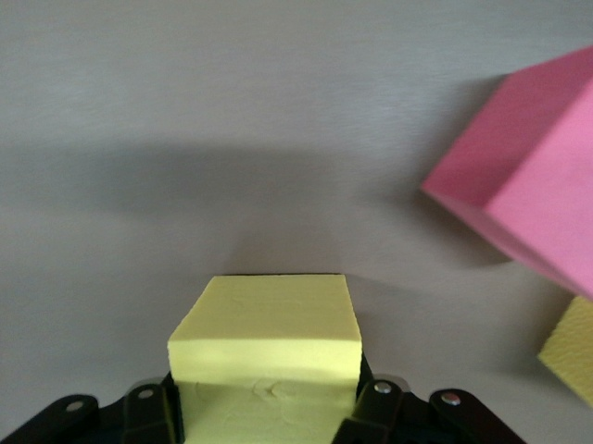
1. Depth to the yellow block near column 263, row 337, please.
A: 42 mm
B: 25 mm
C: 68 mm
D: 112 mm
D
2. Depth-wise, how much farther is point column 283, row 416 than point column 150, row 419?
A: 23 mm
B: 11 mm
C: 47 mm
A
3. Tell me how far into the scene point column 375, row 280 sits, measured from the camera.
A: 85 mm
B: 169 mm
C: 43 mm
B
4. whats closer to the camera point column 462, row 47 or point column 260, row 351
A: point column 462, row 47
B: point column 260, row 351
B
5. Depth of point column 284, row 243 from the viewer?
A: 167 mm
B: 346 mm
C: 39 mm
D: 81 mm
A
